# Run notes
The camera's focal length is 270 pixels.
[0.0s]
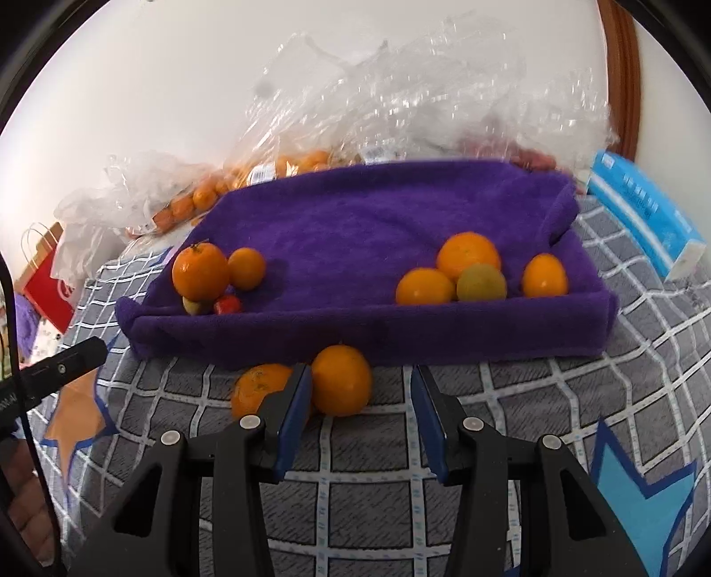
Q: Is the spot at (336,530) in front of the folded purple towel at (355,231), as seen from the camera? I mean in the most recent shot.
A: yes
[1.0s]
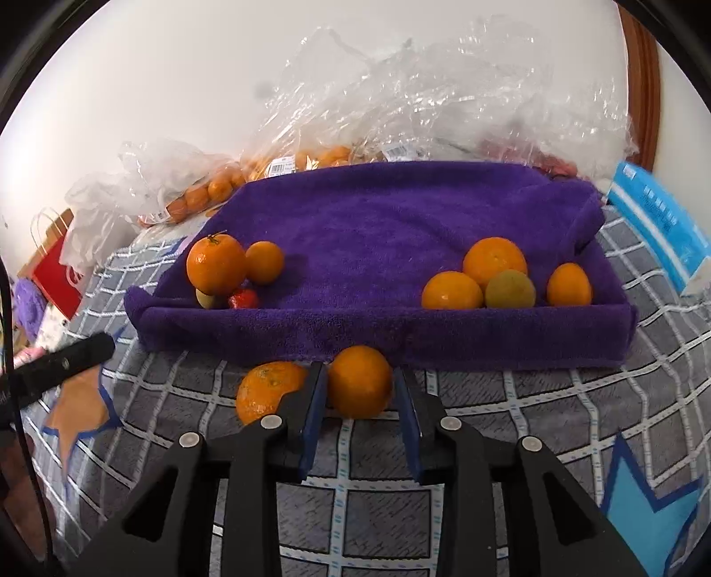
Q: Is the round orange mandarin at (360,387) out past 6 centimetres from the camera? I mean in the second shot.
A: yes
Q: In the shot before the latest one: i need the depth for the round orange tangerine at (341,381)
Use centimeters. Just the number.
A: 11.9
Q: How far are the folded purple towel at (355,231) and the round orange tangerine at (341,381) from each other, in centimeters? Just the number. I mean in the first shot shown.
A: 15.3
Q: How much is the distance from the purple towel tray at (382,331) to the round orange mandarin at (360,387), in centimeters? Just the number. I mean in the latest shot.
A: 2.8
